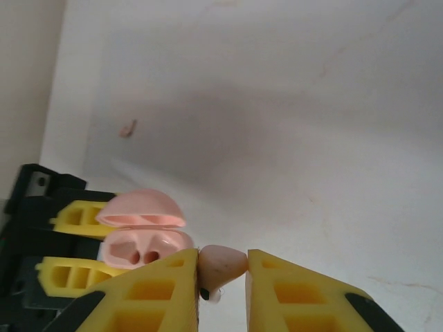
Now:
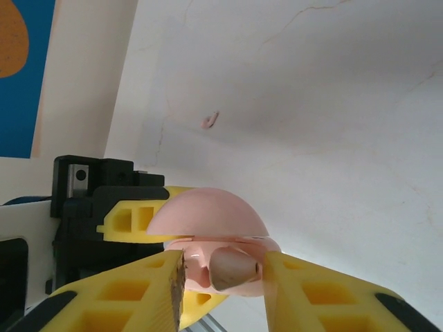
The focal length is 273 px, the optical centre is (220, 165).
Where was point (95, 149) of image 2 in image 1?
[32, 161]
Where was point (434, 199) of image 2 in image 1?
[329, 211]
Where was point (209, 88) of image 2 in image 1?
[128, 93]
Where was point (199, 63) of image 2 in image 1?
[119, 67]
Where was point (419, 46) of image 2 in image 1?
[311, 42]
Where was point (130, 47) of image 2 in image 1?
[60, 51]
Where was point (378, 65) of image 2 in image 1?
[275, 63]
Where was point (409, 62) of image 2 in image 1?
[303, 60]
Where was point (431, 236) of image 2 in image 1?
[328, 252]
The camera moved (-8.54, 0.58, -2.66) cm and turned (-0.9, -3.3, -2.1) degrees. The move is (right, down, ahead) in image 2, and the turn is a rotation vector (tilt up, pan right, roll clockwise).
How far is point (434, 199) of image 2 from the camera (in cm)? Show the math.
In image 1: (329, 211)
Lens distortion: small
Without the rotation = (329, 211) rotated by (0.9, 3.3, 2.1) degrees = (346, 212)
Disparity in x = 346 - 434 = -88 px
Pixels from centre = 346 - 220 = 126 px
Depth = (focal length * move right - pixels from centre * move ahead) / disparity = (273 * (-8.54) - 126 * (-2.66)) / (-88) = (-2331.42 - (-335.16)) / (-88) = -1996.26 / (-88) = 22.7 cm
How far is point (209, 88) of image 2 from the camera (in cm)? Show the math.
In image 1: (128, 93)
Lens distortion: small
Without the rotation = (128, 93) rotated by (0.9, 3.3, 2.1) degrees = (148, 87)
Disparity in x = 148 - 209 = -61 px
Pixels from centre = 148 - 220 = -72 px
Depth = (focal length * move right - pixels from centre * move ahead) / disparity = (273 * (-8.54) - (-72) * (-2.66)) / (-61) = (-2331.42 - 191.52) / (-61) = -2522.94 / (-61) = 41.4 cm
